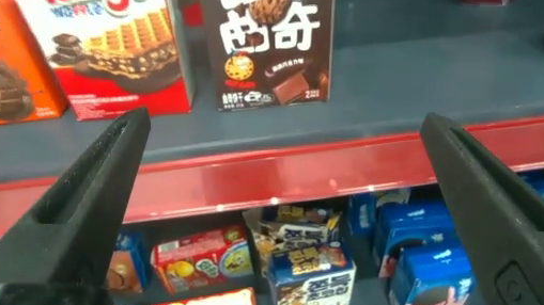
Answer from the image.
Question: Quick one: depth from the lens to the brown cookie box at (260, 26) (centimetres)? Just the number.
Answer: 24.1

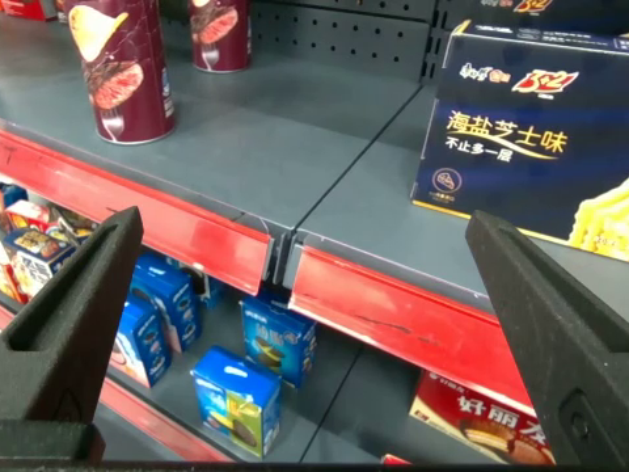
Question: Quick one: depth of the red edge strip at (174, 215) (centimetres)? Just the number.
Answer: 29.8

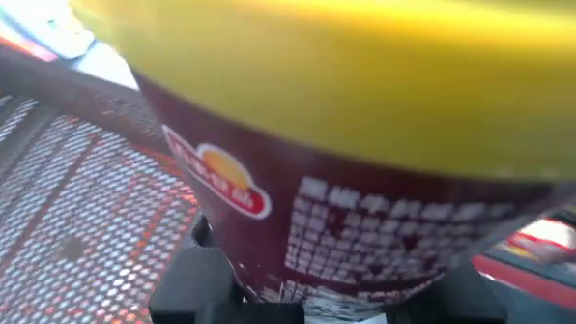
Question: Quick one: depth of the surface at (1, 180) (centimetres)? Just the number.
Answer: 36.7

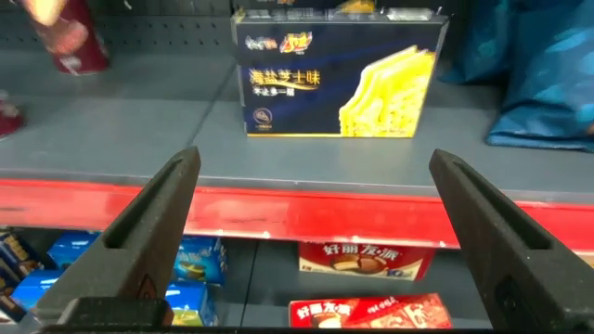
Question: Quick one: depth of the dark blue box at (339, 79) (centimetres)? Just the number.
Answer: 27.9

